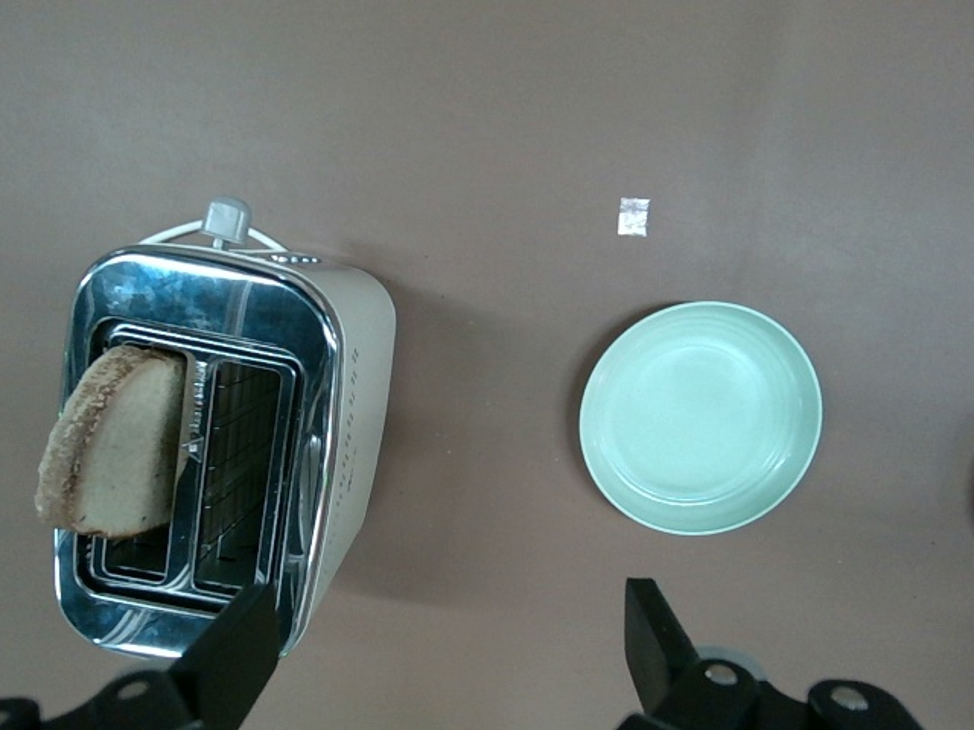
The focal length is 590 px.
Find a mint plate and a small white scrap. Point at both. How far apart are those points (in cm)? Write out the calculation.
Mint plate: pixel (699, 420), depth ≈ 50.0 cm
Small white scrap: pixel (632, 216), depth ≈ 47.8 cm
Offset in the image plane ≈ 17.9 cm
Depth offset = 50.0 - 47.8 = 2.2 cm
Distance = √(offset in the image plane² + depth offset²) = √(17.9² + 2.2²) = 18.0 cm
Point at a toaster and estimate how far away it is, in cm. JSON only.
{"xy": [327, 443], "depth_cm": 32.8}
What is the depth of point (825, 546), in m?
0.53
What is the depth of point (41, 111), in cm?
46.8
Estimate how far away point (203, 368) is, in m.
0.32
